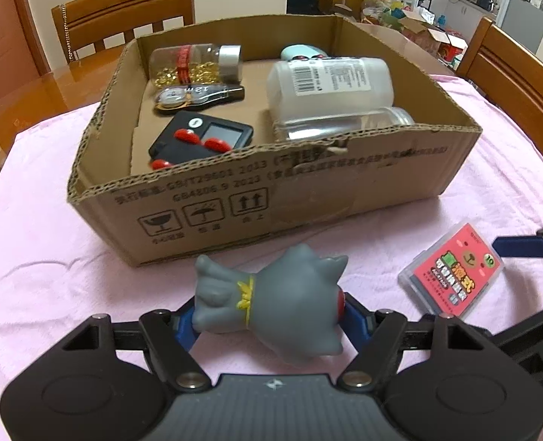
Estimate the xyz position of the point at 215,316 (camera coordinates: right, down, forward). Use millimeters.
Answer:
(-25, 43, 118)

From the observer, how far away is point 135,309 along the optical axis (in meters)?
0.155

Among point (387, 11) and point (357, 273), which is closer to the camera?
point (357, 273)

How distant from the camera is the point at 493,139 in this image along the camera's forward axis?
0.264 meters

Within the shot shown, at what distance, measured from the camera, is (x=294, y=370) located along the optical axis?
14.0 cm

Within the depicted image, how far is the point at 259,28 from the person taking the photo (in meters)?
0.277

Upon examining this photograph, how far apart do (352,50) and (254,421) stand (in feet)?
1.162

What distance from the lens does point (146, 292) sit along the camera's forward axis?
0.161 metres

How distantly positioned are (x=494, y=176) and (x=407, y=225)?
14.9 cm

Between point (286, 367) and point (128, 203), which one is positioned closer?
point (128, 203)

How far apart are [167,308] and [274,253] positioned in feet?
0.251

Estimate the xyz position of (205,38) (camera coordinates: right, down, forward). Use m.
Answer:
(-0.076, -0.211, 0.270)

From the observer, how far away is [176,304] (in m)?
0.159

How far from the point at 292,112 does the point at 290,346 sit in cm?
14.1

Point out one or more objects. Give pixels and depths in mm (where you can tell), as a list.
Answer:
- grey toy (277,309): 118 mm
- box wall (277,204): 155 mm
- glass jar (345,123)

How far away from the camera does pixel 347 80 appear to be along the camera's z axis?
6.69 inches

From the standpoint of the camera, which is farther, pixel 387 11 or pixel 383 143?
pixel 387 11

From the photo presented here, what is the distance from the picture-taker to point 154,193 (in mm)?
119
